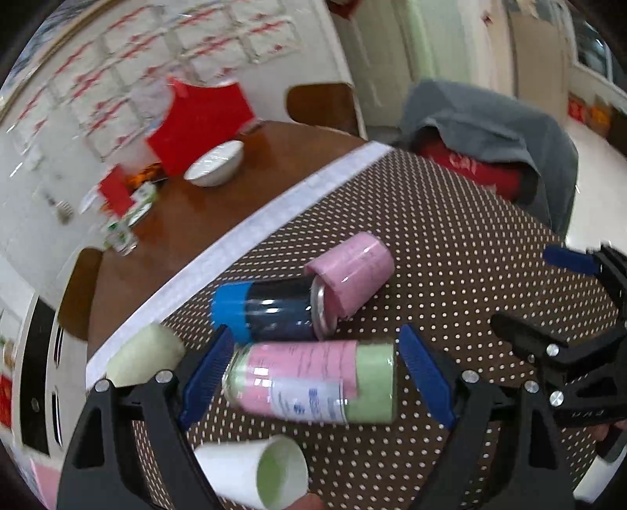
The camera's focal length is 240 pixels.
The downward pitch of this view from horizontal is 47°.
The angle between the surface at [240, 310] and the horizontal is 18°.
